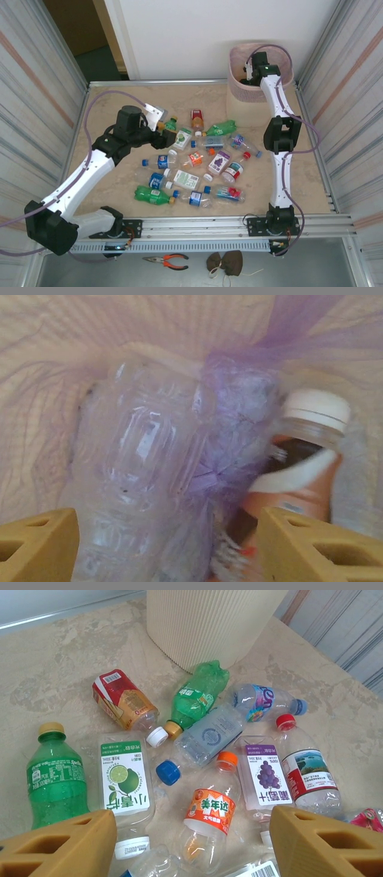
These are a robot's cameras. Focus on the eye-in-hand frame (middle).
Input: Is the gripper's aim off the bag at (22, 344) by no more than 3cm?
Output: Nope
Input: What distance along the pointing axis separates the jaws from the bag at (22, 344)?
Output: 4.4cm
